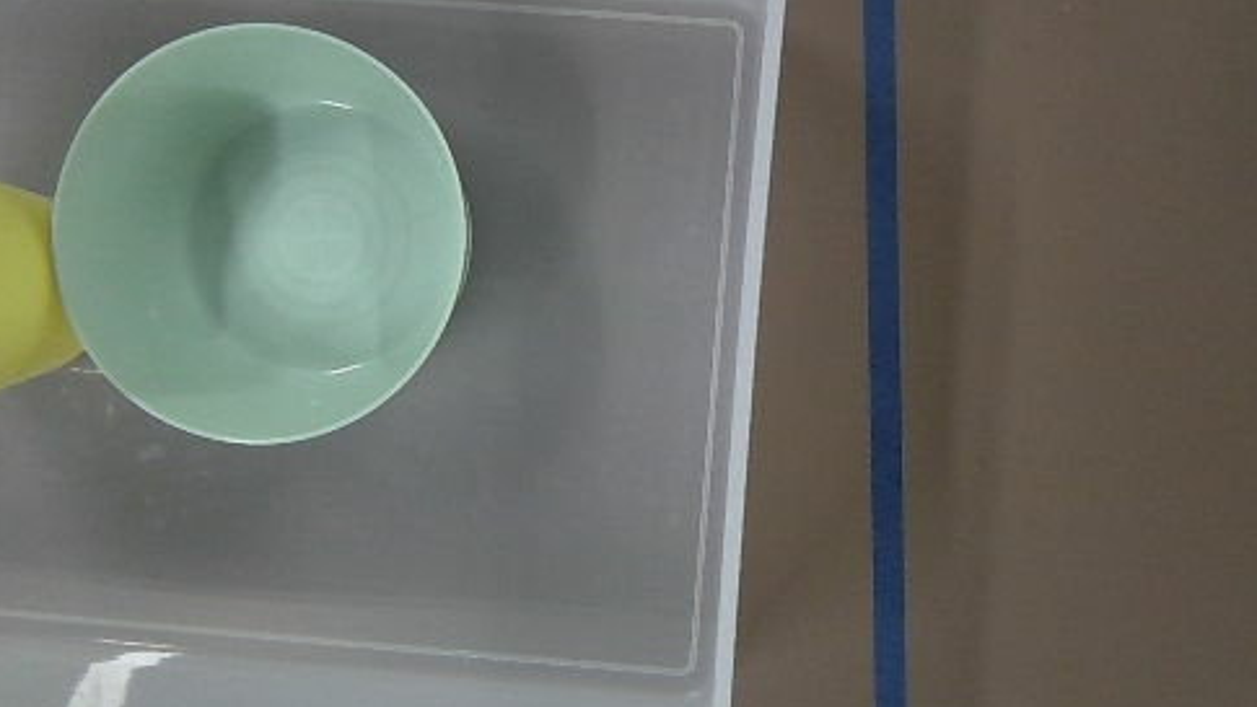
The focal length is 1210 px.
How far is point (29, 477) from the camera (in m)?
0.39
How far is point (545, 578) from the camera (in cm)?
38.3
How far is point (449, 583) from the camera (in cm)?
38.5
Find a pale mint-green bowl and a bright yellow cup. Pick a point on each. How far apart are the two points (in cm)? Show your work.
Pale mint-green bowl: at (263, 213), depth ≈ 38.7 cm
Bright yellow cup: at (3, 330), depth ≈ 32.6 cm
Gap across the image ≈ 5.7 cm
Depth gap = 38.7 - 32.6 = 6.1 cm
Total distance = √(gap across the image² + depth gap²) = √(5.7² + 6.1²) = 8.3 cm
